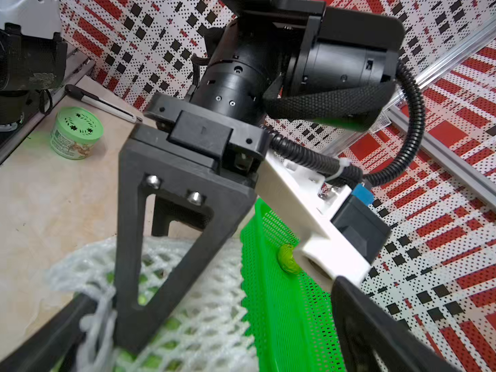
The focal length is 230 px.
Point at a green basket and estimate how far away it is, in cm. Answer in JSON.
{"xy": [285, 303], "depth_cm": 53.5}
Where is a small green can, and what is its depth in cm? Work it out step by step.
Position in the image: (78, 130)
Edge pixels: (60, 155), (88, 111)
Apparent size = √((88 - 60)² + (155 - 111)²) = 52 px
Real size ≈ 8.3 cm
Distance = focal length × real size / apparent size = 230 × 8.3 / 52 = 36.7 cm
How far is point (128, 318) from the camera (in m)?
0.095
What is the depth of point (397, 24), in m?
0.136
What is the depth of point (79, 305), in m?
0.080
